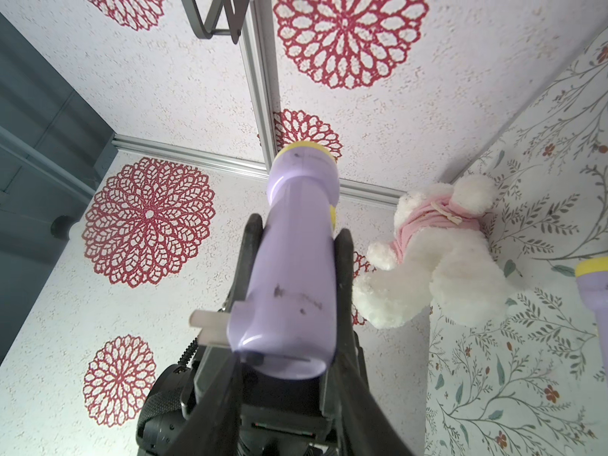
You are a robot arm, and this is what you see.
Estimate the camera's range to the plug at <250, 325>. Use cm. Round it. 8 cm.
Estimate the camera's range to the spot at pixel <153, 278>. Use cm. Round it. 64 cm.
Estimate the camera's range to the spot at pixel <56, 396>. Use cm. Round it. 55 cm.
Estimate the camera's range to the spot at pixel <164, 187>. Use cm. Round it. 73 cm.
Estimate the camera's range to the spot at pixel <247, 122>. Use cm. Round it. 57 cm.
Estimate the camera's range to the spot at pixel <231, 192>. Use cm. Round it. 73 cm.
